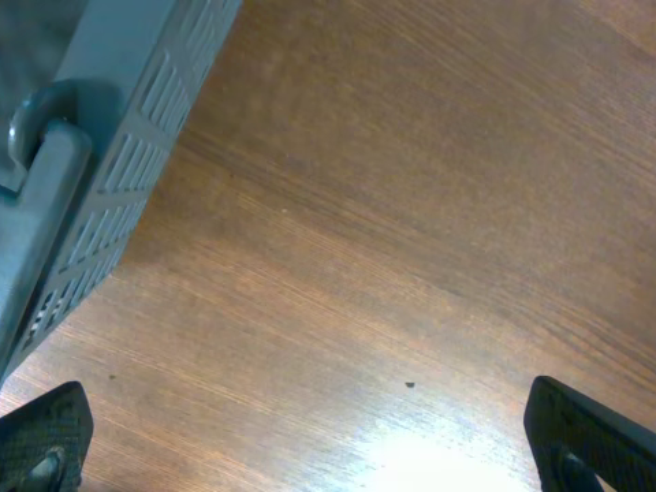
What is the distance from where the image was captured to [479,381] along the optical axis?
41.8 cm

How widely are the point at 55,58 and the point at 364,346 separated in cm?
34.2

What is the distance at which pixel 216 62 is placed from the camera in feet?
1.167

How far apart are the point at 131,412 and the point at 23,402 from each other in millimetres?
88

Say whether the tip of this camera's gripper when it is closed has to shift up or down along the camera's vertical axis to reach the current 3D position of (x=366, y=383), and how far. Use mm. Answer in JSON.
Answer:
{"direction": "down", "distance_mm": 90}

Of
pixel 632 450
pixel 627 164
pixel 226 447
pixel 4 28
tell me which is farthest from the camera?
pixel 627 164

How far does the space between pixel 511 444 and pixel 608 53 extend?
37.3 centimetres

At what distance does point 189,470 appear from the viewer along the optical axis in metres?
0.387

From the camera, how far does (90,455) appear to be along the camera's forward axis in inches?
14.68

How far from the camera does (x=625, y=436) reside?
0.069m

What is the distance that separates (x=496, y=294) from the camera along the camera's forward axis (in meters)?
0.412

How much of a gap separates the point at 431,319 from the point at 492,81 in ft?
0.710

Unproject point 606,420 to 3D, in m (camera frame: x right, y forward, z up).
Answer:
(0.046, 0.074, -0.029)

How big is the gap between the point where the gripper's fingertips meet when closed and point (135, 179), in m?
0.189

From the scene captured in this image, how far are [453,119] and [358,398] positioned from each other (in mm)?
261

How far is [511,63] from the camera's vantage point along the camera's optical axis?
39.2 cm

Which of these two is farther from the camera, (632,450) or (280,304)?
(280,304)

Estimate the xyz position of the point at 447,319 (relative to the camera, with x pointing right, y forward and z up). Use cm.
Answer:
(10.8, 40.7, -6.6)

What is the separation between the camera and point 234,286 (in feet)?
1.233

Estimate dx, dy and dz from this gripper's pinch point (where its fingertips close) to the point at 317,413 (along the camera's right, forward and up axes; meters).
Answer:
(-0.005, 0.304, -0.117)

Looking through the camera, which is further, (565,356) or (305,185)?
(565,356)

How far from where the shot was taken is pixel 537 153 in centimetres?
40.4

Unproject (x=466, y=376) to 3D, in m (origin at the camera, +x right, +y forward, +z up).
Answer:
(0.128, 0.416, -0.121)

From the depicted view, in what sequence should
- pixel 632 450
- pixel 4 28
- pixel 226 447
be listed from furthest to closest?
pixel 226 447 > pixel 4 28 > pixel 632 450

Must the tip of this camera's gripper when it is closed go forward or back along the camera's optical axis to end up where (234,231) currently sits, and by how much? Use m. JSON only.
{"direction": "forward", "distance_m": 0.276}

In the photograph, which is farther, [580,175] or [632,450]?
[580,175]
